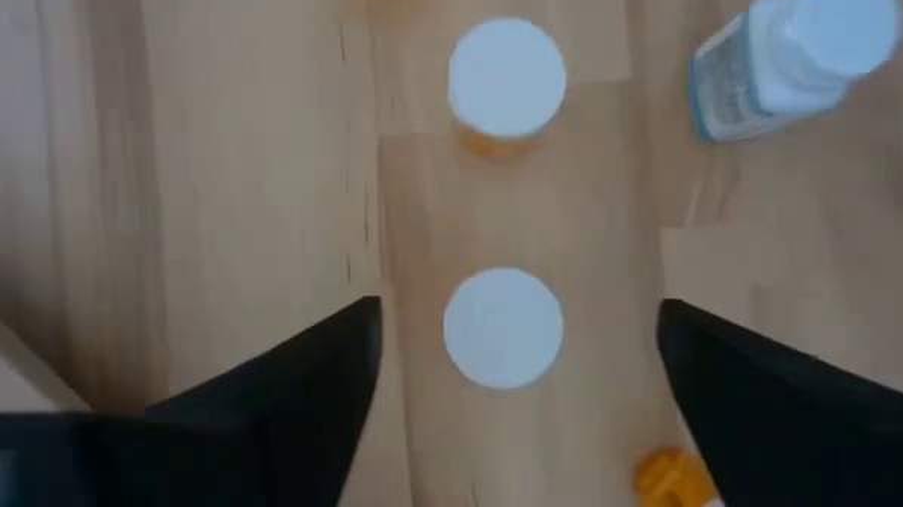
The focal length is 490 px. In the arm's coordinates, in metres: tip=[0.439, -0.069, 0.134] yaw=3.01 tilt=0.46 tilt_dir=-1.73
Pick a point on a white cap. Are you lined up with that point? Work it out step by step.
White cap: at (508, 71)
Where the gripper would land: (512, 312)
Gap right in the picture ≈ -0.001 m
Gap up in the picture ≈ 0.090 m
Picture right, in the arm's axes = (cos(yaw), sin(yaw)) = (cos(3.01), sin(3.01)) = (-0.991, 0.131)
Picture up, in the arm's axes = (-sin(yaw), cos(yaw)) = (-0.131, -0.991)
Move = gap right · picture right + gap up · picture up = -0.001 · (-0.991, 0.131) + 0.090 · (-0.131, -0.991) = (-0.011, -0.089) m
Target = tip + move = (0.439, -0.069) + (-0.011, -0.089) = (0.428, -0.158) m
Length of the move = √((-0.011)² + (-0.089)²) = 0.090 m
Lined up (within 0.02 m)? 0.090 ≥ 0.02, so no
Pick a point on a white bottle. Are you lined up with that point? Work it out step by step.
White bottle: at (776, 68)
Where the gripper would land: (512, 312)
Gap right in the picture ≈ 0.105 m
Gap up in the picture ≈ 0.094 m
Picture right, in the arm's axes = (cos(yaw), sin(yaw)) = (cos(3.01), sin(3.01)) = (-0.991, 0.131)
Picture up, in the arm's axes = (-sin(yaw), cos(yaw)) = (-0.131, -0.991)
Move = gap right · picture right + gap up · picture up = 0.105 · (-0.991, 0.131) + 0.094 · (-0.131, -0.991) = (-0.116, -0.079) m
Target = tip + move = (0.439, -0.069) + (-0.116, -0.079) = (0.323, -0.148) m
Length of the move = √((-0.116)² + (-0.079)²) = 0.140 m
Lined up (within 0.02 m)? 0.140 ≥ 0.02, so no
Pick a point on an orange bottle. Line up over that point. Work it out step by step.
Orange bottle: at (672, 479)
Where the gripper would land: (512, 312)
Gap right in the picture ≈ 0.080 m
Gap up in the picture ≈ -0.082 m
Picture right, in the arm's axes = (cos(yaw), sin(yaw)) = (cos(3.01), sin(3.01)) = (-0.991, 0.131)
Picture up, in the arm's axes = (-sin(yaw), cos(yaw)) = (-0.131, -0.991)
Move = gap right · picture right + gap up · picture up = 0.080 · (-0.991, 0.131) + (-0.082) · (-0.131, -0.991) = (-0.069, 0.092) m
Target = tip + move = (0.439, -0.069) + (-0.069, 0.092) = (0.370, 0.023) m
Length of the move = √((-0.069)² + 0.092²) = 0.115 m
Lined up before moving (within 0.02 m)? 0.115 ≥ 0.02, so no
